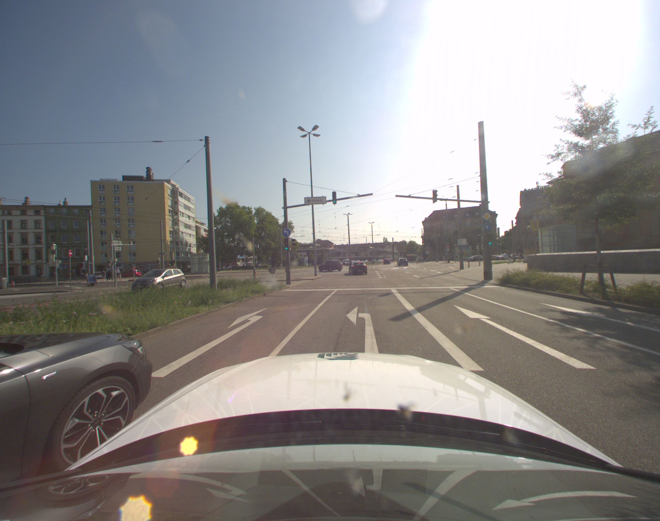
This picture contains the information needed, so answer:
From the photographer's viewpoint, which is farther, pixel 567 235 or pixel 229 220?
pixel 229 220

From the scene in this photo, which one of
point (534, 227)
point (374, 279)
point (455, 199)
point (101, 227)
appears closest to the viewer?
point (455, 199)

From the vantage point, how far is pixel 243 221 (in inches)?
2637

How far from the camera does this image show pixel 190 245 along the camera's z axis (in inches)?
2890

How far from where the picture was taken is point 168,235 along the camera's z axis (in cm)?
6323

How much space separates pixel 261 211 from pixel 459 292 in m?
75.9

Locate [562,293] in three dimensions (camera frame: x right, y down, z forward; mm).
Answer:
(8867, 1311, 9609)

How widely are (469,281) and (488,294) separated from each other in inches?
244

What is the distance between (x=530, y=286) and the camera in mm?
11784

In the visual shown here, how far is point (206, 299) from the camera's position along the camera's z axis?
8.38 meters

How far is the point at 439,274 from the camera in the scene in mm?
24491

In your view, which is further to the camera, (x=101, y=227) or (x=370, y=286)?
(x=101, y=227)

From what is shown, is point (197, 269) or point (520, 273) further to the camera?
point (197, 269)

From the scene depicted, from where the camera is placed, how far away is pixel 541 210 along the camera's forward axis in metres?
10.5

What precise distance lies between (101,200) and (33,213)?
45.3 feet

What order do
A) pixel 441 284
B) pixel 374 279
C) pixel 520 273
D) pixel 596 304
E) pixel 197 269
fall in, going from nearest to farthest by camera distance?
pixel 596 304 → pixel 520 273 → pixel 441 284 → pixel 374 279 → pixel 197 269

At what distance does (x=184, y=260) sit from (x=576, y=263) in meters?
77.7

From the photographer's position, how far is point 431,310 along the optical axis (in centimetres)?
742

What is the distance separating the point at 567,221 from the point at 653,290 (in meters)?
3.33

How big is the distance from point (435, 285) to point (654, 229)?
1151 inches

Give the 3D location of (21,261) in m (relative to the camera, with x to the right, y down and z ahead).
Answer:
(-70.76, 0.57, 55.70)

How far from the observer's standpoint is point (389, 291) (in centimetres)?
1198

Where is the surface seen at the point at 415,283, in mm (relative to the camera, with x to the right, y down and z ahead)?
(5267, 1548, 16044)
